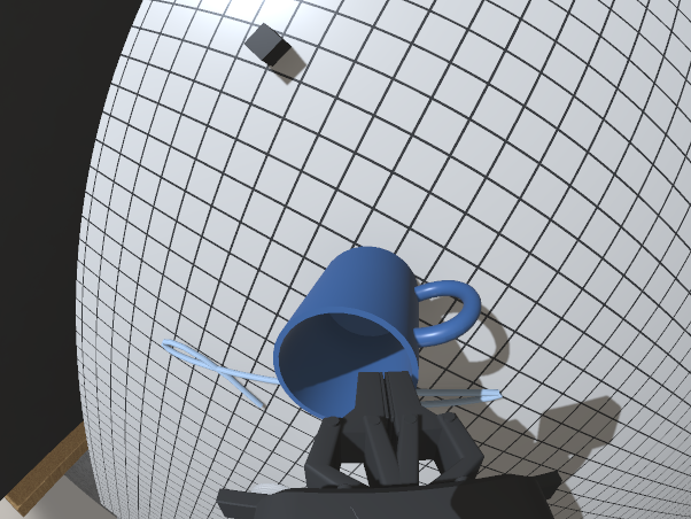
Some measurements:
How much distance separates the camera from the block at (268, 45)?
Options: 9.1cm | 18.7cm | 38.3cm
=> 18.7cm
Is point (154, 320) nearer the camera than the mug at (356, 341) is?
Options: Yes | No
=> No
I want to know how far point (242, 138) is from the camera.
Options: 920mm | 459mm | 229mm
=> 229mm
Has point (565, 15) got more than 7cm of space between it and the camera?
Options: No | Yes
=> Yes
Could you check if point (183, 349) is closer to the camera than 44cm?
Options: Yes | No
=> Yes
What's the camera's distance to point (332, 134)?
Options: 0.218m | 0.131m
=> 0.218m
